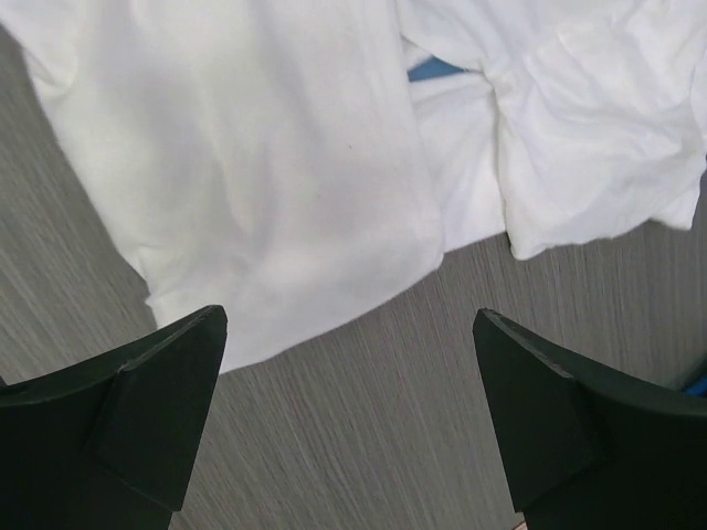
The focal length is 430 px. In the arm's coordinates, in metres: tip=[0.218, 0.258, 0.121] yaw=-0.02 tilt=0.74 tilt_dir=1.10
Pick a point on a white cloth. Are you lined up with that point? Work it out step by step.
White cloth: pixel (239, 138)
Spot straight below the gripper: (292, 268)
Error right in the picture: about -0.023 m
Error up in the picture: about 0.063 m
Picture right, in the arm's axes = (cos(yaw), sin(yaw)) = (cos(-0.02), sin(-0.02)) = (1.000, -0.020)
Picture up, in the arm's axes = (-sin(yaw), cos(yaw)) = (0.020, 1.000)
Move = error right * picture right + error up * picture up = -0.023 * (1.000, -0.020) + 0.063 * (0.020, 1.000) = (-0.022, 0.063) m
New position = tip + move = (0.218, 0.258) + (-0.022, 0.063) = (0.196, 0.321) m
Length of the move = sqrt((-0.022)^2 + 0.063^2) = 0.067 m
Lined up (within 0.02 m)? 0.067 >= 0.02, so no
